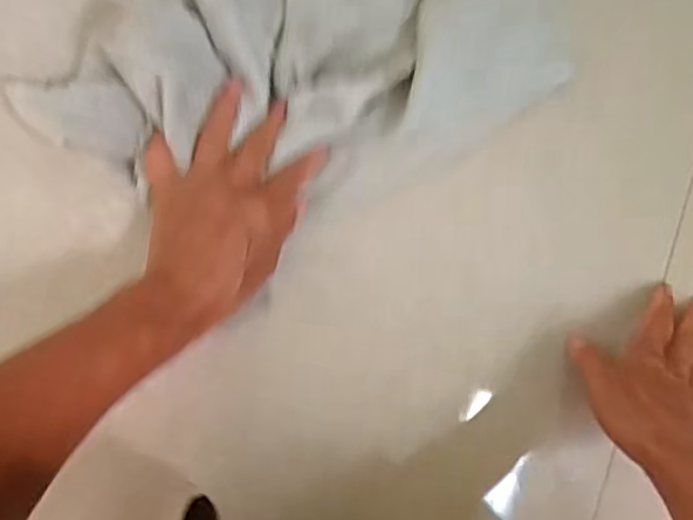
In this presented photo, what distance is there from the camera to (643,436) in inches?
16.28

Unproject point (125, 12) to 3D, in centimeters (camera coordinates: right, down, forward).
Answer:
(-13.5, -15.1, 40.8)

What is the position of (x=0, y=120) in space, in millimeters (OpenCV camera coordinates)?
(-221, -89, 423)

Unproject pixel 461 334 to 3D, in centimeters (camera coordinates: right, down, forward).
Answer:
(8.1, 5.3, 49.7)

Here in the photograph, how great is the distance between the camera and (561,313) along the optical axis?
514 millimetres

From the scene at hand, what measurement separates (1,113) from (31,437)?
0.753 ft

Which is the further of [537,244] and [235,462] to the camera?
[537,244]

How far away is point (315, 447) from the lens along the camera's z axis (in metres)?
0.469

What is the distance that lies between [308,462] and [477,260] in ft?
0.602

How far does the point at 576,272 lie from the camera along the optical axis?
513 millimetres

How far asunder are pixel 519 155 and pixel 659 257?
0.433 feet

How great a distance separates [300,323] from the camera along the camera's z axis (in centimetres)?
46.8

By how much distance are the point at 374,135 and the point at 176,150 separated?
0.133 meters

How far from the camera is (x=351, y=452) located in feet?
1.552

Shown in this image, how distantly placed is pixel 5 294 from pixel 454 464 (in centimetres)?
32.2

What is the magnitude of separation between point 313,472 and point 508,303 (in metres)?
0.182

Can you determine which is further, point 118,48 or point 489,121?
point 489,121

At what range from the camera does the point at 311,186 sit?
462mm

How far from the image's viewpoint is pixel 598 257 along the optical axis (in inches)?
20.28

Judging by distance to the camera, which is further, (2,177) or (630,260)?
(630,260)

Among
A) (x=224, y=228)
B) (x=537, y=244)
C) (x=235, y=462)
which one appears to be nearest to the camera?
(x=224, y=228)

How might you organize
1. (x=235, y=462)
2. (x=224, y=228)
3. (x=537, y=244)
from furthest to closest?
1. (x=537, y=244)
2. (x=235, y=462)
3. (x=224, y=228)

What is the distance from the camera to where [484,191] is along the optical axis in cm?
49.6
